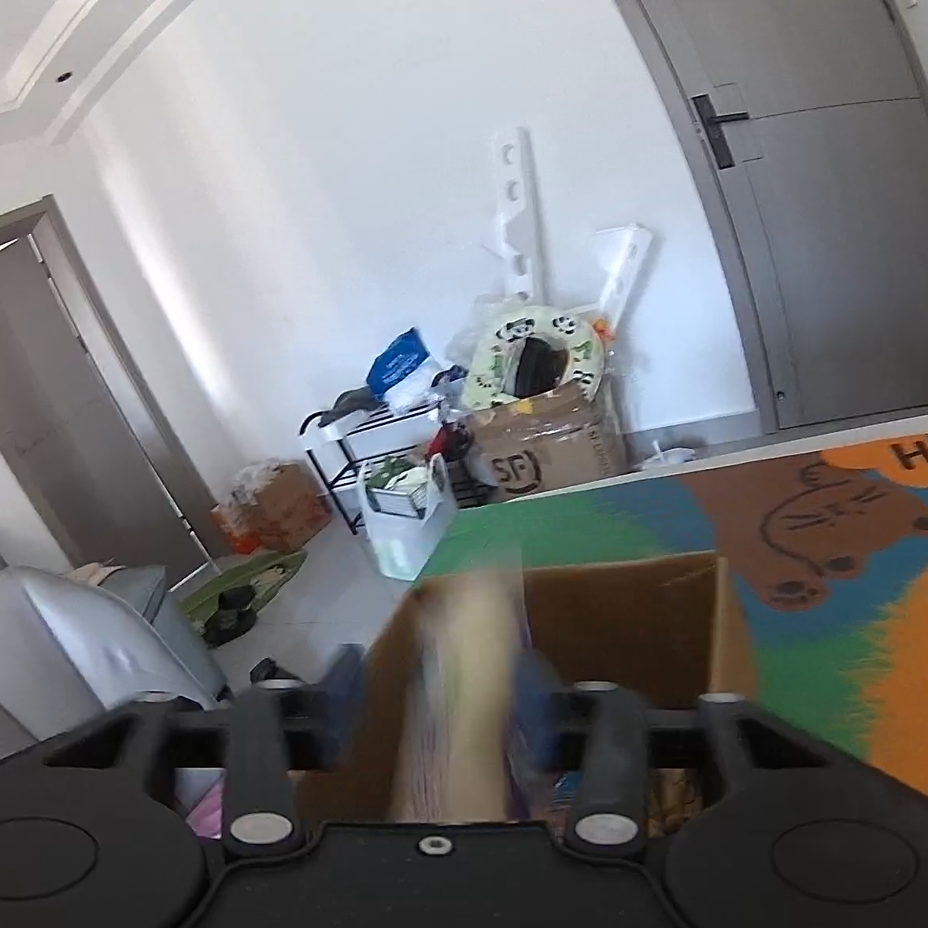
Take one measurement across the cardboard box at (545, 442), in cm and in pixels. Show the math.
Real span: about 40.4 cm
Endpoints: (486, 459), (613, 423)
Apparent span = sqrt((613 - 486)^2 + (459 - 423)^2) = 132 px
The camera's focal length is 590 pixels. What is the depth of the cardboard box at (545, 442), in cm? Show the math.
Distance = focal length * real span / apparent span = 590 * 40.4 / 132 = 180.6 cm
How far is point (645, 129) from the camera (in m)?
1.34
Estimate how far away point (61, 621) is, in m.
0.68
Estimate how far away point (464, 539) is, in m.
0.53
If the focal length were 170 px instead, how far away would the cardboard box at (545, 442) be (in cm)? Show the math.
Distance = focal length * real span / apparent span = 170 * 40.4 / 132 = 52.0 cm
